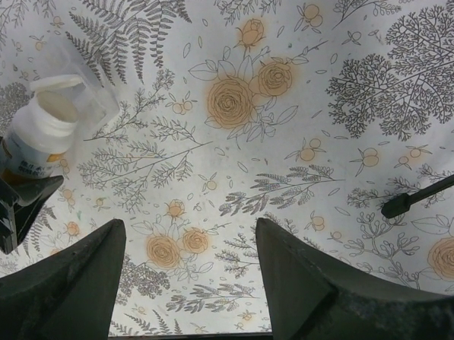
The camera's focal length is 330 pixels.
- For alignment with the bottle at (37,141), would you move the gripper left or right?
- Left
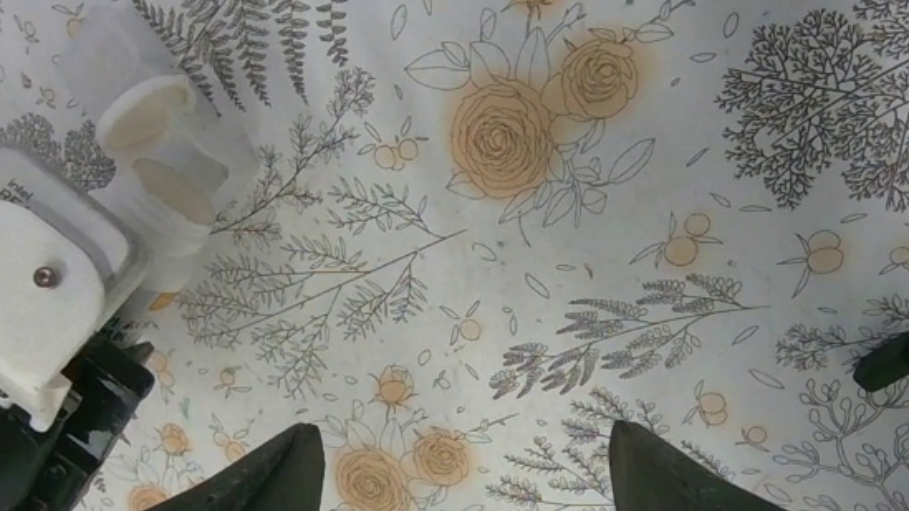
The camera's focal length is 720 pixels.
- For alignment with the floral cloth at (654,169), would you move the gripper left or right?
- Right
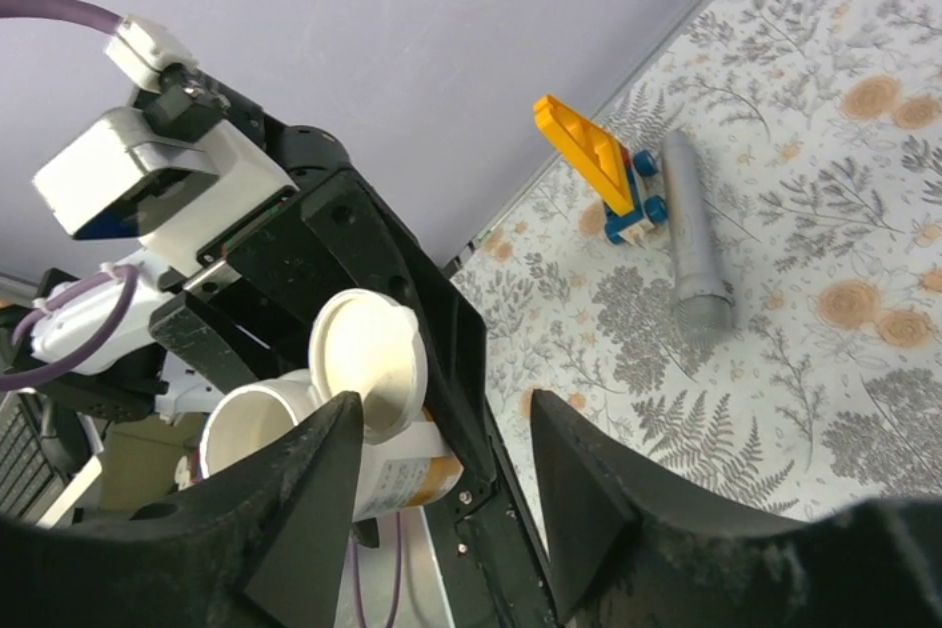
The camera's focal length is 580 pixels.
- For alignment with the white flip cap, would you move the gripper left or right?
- Left
